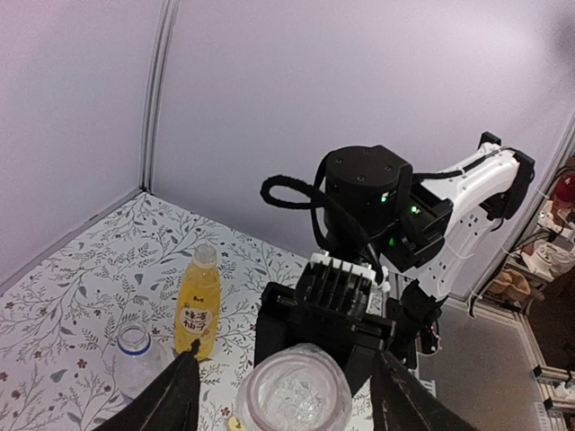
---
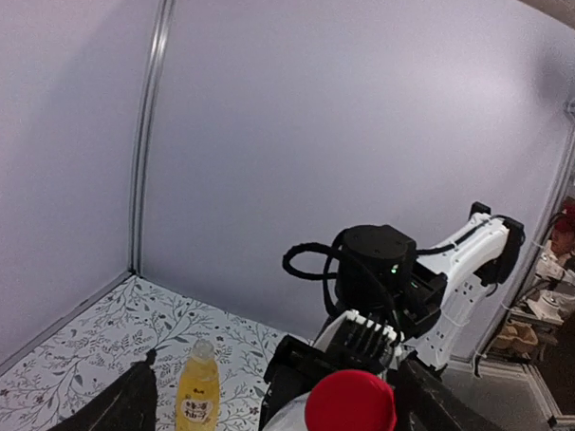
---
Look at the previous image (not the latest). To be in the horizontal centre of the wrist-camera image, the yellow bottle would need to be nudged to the right.
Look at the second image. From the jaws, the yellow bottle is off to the left as seen in the photo.
